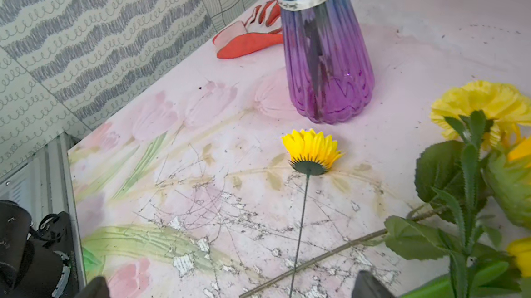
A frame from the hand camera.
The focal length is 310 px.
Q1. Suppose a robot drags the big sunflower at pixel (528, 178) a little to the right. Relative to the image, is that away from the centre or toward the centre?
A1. away from the centre

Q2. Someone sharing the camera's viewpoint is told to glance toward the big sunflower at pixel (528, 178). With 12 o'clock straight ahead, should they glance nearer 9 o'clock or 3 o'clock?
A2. 3 o'clock

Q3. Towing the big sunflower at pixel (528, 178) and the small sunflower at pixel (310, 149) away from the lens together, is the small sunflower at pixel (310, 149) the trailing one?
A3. no

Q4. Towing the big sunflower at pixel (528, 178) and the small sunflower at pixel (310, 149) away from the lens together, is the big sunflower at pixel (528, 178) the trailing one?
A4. yes

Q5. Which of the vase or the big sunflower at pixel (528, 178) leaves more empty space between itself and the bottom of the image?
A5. the vase

